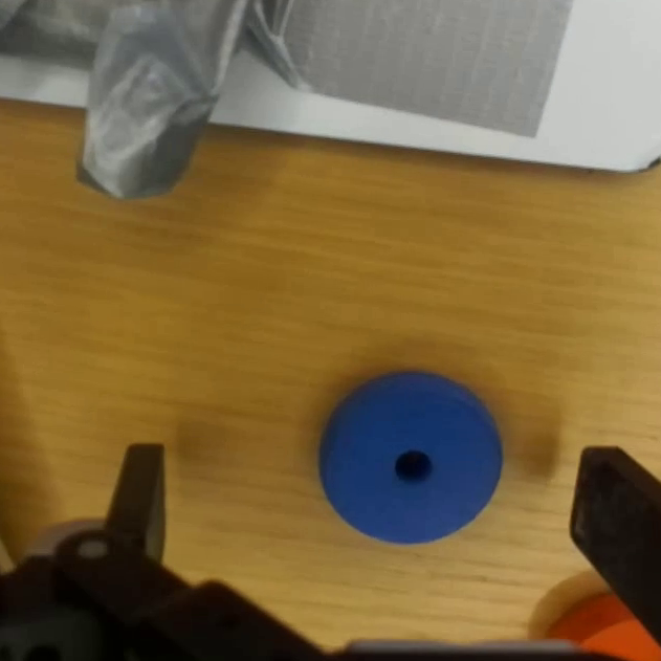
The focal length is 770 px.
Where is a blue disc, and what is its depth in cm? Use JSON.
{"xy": [375, 489], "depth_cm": 15.8}
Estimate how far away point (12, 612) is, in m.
0.109
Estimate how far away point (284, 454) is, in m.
0.166
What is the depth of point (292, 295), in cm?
15.4
